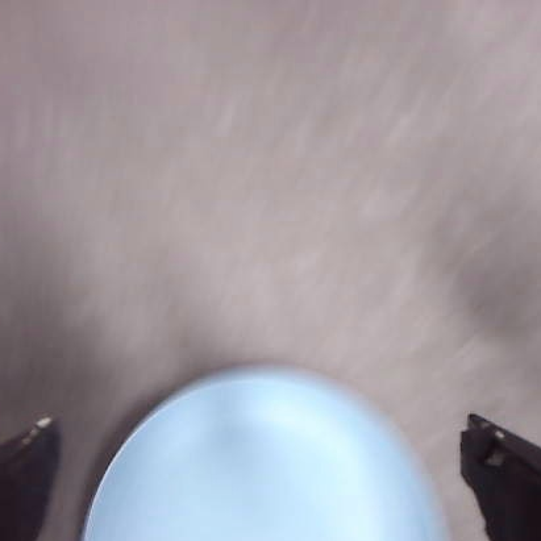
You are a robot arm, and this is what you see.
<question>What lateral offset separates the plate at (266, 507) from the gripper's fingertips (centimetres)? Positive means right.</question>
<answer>0.2</answer>
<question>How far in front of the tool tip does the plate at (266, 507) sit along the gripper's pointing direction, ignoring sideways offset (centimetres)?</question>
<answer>17.4</answer>
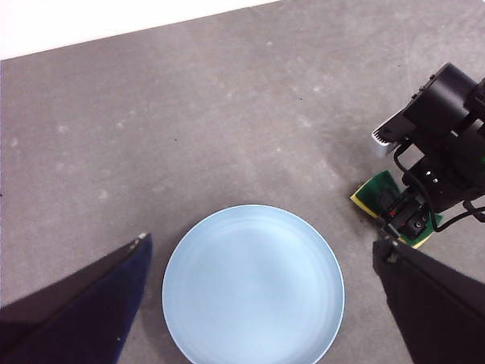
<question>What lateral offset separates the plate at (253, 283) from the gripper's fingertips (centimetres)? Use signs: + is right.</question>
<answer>-1.1</answer>
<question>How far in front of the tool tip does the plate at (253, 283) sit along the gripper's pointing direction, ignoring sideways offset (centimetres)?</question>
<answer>24.1</answer>
